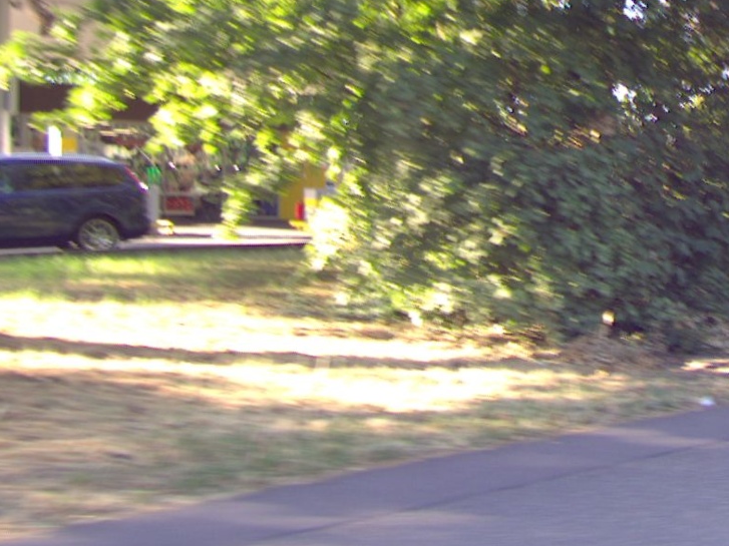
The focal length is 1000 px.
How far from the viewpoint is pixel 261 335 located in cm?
942

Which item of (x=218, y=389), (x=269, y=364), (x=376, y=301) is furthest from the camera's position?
(x=376, y=301)

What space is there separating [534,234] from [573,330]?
0.95 meters

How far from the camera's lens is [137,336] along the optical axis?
363 inches

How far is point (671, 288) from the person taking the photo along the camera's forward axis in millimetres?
10181

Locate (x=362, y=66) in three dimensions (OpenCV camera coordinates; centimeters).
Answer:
(0, -174, 874)

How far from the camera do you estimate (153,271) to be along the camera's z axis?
1289 cm

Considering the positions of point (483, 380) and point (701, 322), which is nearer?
point (483, 380)

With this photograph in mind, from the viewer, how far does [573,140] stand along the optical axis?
931 centimetres

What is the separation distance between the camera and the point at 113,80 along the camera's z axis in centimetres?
1117

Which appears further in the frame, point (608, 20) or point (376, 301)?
point (376, 301)

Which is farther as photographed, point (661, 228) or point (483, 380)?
point (661, 228)

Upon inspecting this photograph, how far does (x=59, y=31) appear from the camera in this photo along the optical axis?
380 inches

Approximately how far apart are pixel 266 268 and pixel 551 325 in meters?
5.79

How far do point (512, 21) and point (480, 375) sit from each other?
313 cm

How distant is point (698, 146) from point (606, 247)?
60.9 inches

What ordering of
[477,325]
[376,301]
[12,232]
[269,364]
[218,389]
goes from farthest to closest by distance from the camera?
[12,232], [376,301], [477,325], [269,364], [218,389]

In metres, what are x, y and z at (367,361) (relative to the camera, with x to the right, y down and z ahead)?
(0.05, 0.70, 8.40)

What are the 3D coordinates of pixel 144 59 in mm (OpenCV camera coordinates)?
(-2361, -2270, 11422)

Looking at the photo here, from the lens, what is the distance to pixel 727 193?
10.3m

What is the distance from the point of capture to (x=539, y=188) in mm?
8726

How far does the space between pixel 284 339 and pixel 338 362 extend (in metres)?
0.92

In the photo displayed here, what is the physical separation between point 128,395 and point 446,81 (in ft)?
11.9
